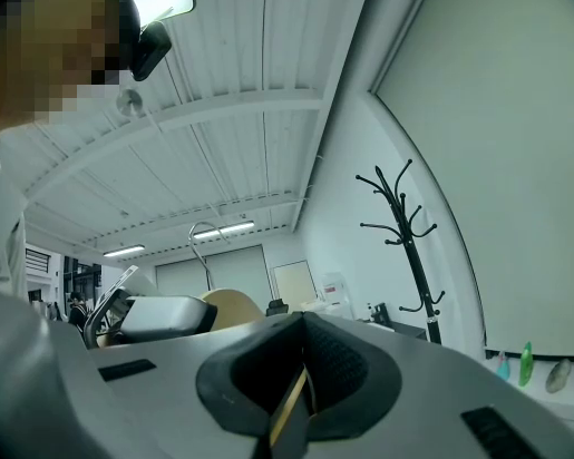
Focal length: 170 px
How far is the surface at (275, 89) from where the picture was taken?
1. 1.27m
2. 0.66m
1
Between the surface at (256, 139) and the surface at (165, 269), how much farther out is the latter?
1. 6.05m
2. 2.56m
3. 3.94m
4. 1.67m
2
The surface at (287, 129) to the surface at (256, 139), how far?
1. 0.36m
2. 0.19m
1
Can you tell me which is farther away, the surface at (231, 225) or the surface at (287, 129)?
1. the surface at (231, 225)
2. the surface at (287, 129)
1
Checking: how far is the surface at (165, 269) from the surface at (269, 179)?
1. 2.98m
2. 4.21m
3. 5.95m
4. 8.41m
2
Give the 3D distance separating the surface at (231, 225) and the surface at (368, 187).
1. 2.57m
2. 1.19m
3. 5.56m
1
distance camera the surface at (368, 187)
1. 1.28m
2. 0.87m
1
